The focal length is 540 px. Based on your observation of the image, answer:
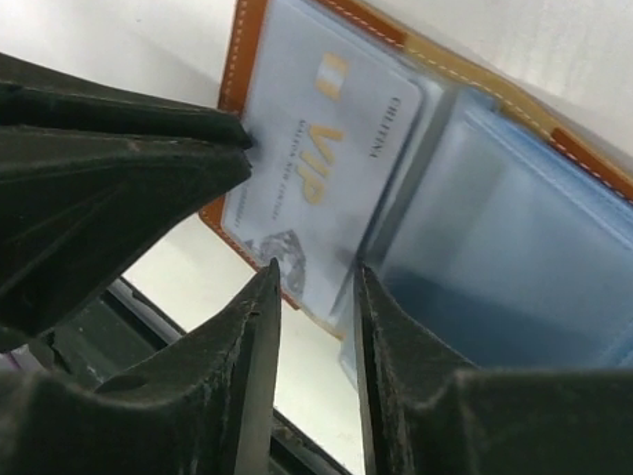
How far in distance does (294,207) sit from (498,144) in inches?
2.81

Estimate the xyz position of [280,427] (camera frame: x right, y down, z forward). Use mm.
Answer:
(-16, 87, 254)

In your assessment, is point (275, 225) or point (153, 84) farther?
point (153, 84)

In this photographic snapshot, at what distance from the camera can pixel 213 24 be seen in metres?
0.176

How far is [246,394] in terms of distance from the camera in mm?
95

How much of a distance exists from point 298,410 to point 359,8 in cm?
15.9

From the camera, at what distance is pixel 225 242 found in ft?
0.705

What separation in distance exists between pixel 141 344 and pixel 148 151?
7.49 inches

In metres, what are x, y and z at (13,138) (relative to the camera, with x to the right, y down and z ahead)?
(-0.069, -0.023, 0.125)

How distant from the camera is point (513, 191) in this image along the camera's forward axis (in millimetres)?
114

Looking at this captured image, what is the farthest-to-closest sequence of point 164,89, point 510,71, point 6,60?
point 164,89 → point 6,60 → point 510,71

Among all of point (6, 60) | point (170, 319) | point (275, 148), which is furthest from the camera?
point (170, 319)

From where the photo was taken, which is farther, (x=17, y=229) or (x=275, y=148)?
(x=275, y=148)

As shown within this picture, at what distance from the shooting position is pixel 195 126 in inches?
6.39

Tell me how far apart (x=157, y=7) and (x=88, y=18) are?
0.049 m

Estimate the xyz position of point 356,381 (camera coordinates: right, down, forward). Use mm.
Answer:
(14, 49, 188)

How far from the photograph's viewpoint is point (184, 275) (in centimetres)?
24.6

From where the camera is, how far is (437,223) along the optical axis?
0.432 ft

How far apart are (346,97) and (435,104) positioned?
0.084 feet

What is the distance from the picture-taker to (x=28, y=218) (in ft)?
0.455

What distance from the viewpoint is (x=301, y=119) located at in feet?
0.503

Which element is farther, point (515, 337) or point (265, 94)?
point (265, 94)
